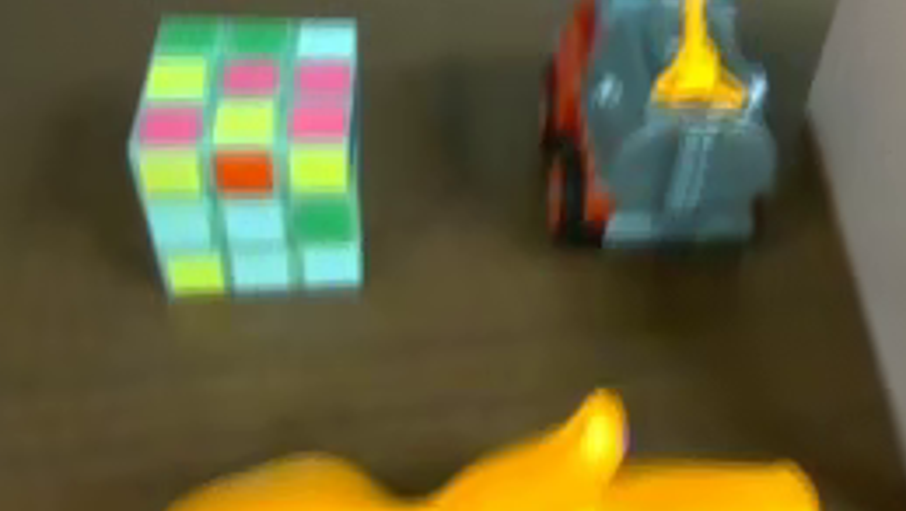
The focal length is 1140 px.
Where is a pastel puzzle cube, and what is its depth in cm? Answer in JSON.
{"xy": [250, 113], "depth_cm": 28.5}
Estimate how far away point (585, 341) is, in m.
0.33
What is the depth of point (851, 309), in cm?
34.7
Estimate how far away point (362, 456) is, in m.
0.29
